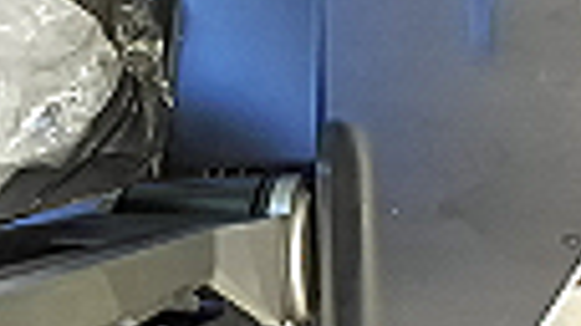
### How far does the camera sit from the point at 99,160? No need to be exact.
0.31 m

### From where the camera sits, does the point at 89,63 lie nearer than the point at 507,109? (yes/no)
Yes

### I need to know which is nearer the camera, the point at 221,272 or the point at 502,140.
The point at 221,272

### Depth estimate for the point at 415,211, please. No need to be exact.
0.39 m

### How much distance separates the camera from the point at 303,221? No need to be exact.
0.35 m

